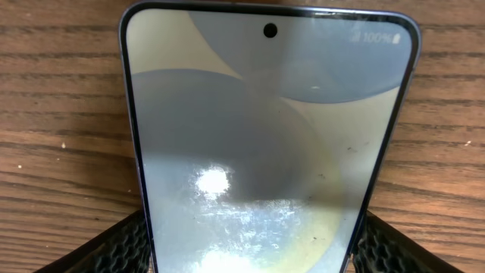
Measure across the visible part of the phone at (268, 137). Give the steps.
Actual size ≈ 7.4 cm
Edge pixels: (132, 136), (388, 138)
Apparent size = sqrt((388 - 132)^2 + (138 - 136)^2) = 256 px
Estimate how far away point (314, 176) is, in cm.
7.5
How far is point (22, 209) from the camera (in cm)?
9.4
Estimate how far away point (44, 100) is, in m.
0.076
